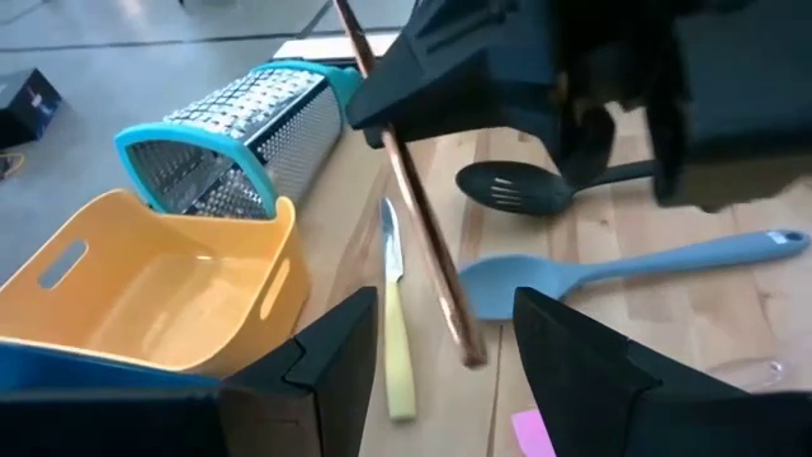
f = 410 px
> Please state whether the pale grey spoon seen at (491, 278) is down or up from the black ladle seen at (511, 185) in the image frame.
down
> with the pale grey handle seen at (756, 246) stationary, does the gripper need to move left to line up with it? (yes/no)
no
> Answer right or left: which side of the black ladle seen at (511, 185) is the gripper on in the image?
left
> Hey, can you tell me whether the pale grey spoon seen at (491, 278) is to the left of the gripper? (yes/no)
no
